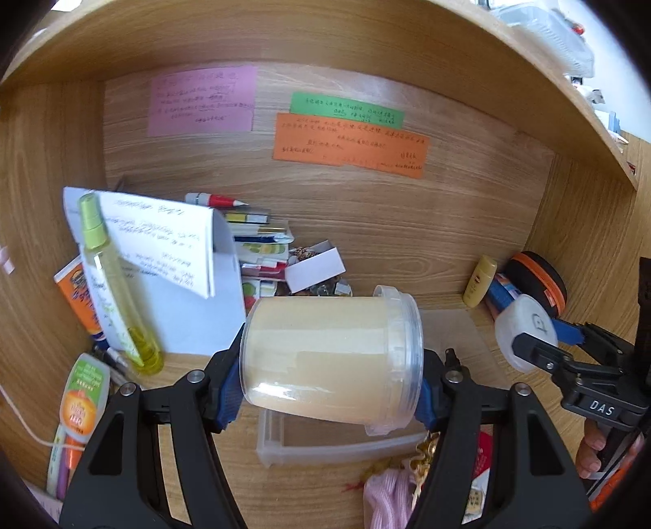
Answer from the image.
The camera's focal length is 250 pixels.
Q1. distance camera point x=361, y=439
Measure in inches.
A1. I'd estimate 8.5 inches.

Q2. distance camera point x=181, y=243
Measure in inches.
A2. I'd estimate 6.0 inches.

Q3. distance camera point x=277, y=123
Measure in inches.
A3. I'd estimate 10.5 inches.

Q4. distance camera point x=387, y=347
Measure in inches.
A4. I'd estimate 3.3 inches.

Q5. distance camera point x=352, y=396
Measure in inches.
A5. I'd estimate 3.2 inches.

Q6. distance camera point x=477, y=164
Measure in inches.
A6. I'd estimate 12.9 inches.

